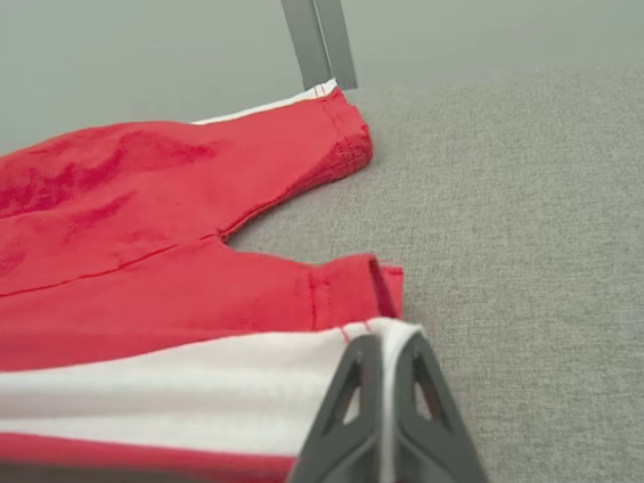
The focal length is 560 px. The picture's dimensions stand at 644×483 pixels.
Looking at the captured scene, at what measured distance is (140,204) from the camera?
312 millimetres

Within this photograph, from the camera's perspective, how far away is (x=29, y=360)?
15.4cm

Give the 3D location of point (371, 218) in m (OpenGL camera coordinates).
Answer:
(0.024, 0.011, -0.270)

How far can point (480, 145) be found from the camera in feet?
0.996

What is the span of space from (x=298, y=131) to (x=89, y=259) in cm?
13.0

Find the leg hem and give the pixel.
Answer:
(356, 292)

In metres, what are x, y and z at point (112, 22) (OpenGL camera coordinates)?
(-0.275, 0.288, -0.802)

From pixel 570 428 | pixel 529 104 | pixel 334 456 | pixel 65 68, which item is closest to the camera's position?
pixel 334 456

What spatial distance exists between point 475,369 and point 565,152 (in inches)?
5.66

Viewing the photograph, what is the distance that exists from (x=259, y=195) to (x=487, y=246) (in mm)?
124

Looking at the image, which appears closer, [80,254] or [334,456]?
[334,456]

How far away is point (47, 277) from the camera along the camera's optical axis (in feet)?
0.923

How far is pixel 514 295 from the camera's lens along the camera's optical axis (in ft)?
0.680

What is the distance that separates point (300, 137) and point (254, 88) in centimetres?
51.5

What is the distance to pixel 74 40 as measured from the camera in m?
0.833

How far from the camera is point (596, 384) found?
170mm

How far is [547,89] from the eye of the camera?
1.134ft

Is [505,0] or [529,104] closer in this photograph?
[529,104]
